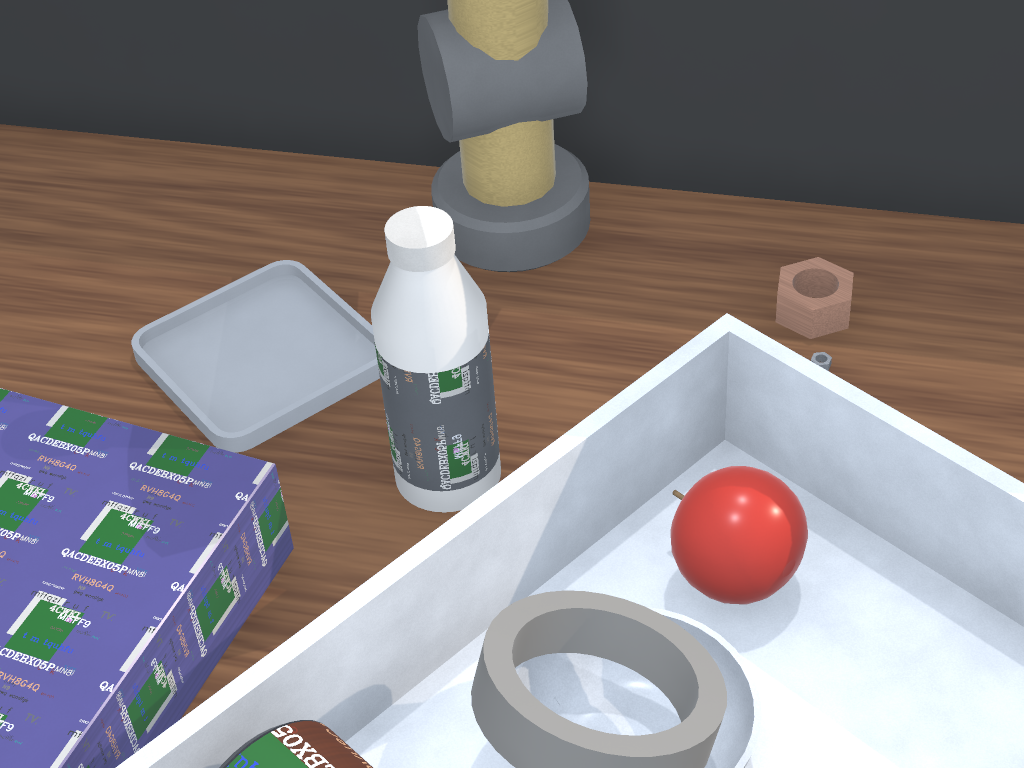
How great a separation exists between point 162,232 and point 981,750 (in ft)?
1.81

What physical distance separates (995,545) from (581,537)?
185 millimetres

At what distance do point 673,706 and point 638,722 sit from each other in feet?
0.06

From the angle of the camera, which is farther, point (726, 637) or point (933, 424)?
point (933, 424)

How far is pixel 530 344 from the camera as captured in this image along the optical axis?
3.020 ft

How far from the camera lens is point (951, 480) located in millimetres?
745

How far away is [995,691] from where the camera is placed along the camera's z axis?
0.74 meters

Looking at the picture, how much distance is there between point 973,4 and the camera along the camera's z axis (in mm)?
886

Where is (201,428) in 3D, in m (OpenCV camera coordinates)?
(-0.159, 0.023, 0.883)

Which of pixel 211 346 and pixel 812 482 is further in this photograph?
pixel 211 346

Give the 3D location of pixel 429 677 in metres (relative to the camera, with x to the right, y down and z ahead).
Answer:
(-0.036, 0.129, 0.760)

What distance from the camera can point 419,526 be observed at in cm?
82.9

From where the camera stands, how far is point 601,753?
63.9 cm

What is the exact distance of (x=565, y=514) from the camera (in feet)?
2.56

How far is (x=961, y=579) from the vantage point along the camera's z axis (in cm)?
77.6

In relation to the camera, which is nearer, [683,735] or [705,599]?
[683,735]

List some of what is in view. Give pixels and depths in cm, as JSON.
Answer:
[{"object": "bottle", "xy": [435, 366], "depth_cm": 77.0}, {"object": "tray", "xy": [259, 354], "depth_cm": 92.3}]

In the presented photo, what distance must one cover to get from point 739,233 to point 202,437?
1.063 ft
